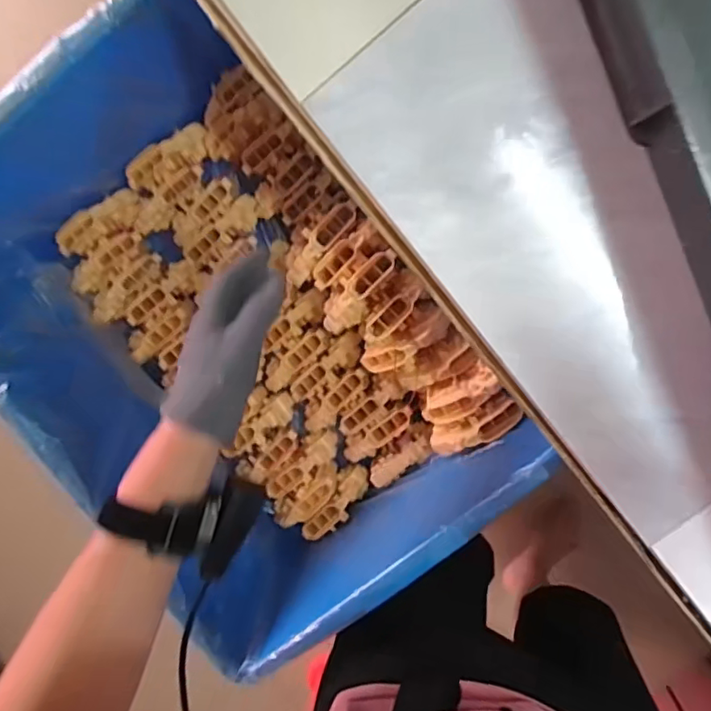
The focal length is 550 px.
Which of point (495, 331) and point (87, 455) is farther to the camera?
point (87, 455)

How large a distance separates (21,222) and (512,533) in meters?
0.939

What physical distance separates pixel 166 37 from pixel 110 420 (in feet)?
1.182

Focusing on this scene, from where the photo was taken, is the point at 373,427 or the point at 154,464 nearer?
the point at 154,464

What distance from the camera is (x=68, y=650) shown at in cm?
33.0

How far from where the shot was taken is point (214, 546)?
1.323 ft

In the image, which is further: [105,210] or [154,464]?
[105,210]

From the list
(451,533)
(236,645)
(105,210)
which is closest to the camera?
(451,533)

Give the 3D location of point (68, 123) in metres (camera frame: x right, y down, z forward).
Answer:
(-0.264, -0.217, 0.524)

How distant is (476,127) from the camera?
1.164 ft

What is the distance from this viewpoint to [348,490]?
26.06 inches

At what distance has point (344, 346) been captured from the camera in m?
0.646

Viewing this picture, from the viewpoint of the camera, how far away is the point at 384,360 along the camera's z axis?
578 mm

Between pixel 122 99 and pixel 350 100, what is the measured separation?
294 mm

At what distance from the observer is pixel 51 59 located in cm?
46.3

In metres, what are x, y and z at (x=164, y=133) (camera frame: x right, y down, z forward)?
(-0.206, -0.244, 0.609)

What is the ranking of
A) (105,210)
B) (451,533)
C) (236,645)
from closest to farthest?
(451,533), (236,645), (105,210)

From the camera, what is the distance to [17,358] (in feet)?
1.734

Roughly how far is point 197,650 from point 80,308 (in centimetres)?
38.9

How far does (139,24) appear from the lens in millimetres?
461

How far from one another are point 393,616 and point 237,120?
0.561m

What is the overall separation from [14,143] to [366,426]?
43.5cm

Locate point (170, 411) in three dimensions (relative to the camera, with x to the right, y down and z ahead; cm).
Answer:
(-12.0, 3.6, 37.5)
